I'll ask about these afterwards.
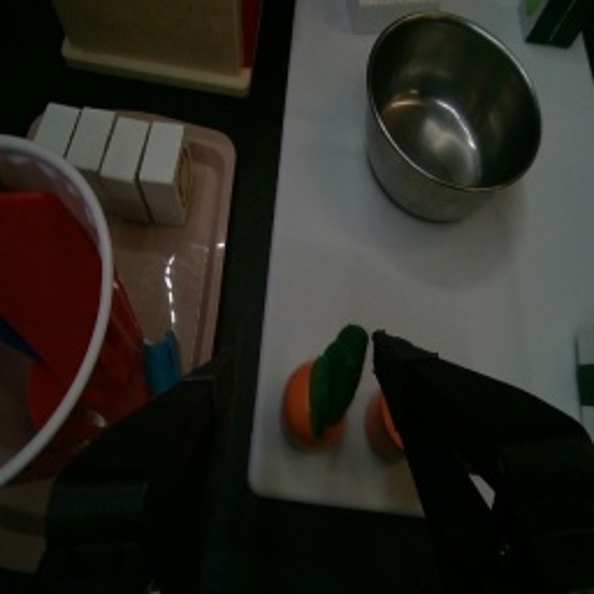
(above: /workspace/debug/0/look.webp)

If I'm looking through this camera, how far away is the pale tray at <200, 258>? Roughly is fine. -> 247 mm.
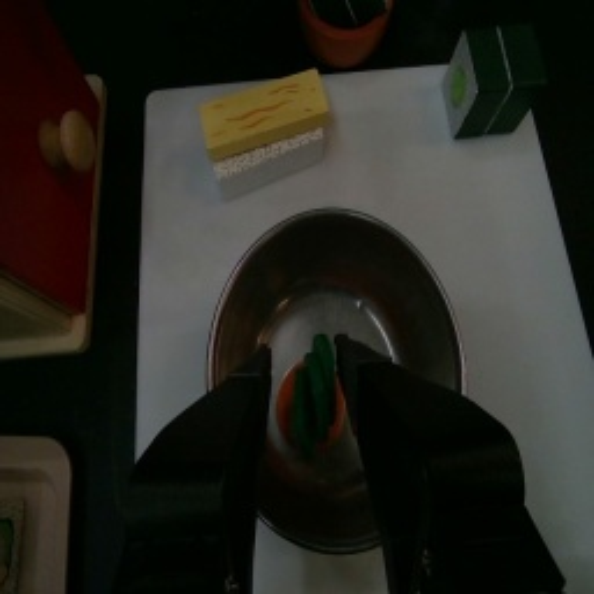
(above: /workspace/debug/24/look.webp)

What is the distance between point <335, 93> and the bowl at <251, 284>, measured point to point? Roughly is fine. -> 132 mm.
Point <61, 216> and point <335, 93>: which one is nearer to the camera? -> Point <61, 216>.
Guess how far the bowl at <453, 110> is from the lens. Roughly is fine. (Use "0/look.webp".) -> 295 mm.
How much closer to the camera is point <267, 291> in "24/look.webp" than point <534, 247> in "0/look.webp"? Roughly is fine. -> 67 mm.
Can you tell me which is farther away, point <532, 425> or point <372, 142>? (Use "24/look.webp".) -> Point <372, 142>.
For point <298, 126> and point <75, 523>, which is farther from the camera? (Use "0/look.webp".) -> Point <298, 126>.
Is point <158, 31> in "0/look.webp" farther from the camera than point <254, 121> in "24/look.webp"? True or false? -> True.
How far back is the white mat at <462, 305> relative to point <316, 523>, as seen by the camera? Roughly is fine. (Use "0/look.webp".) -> 43 mm.
